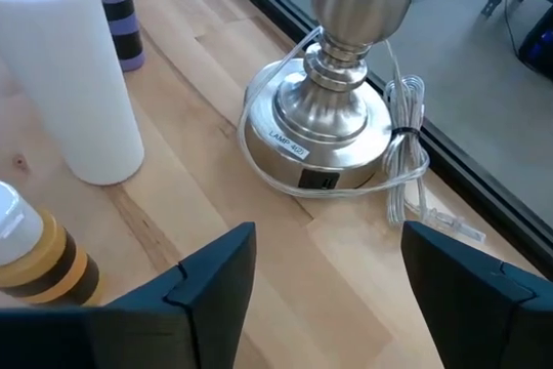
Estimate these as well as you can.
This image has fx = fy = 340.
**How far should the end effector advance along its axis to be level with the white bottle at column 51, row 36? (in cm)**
5.9 cm.

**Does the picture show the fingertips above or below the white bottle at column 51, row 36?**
Below.

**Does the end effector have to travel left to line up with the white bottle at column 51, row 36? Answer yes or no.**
Yes.

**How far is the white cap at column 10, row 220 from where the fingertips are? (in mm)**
115 mm.

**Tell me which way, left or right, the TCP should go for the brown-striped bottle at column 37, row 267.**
Left.

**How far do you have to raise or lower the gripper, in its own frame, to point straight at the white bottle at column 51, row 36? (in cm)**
6.5 cm up.

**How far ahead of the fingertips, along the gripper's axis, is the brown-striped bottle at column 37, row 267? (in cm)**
1.9 cm.

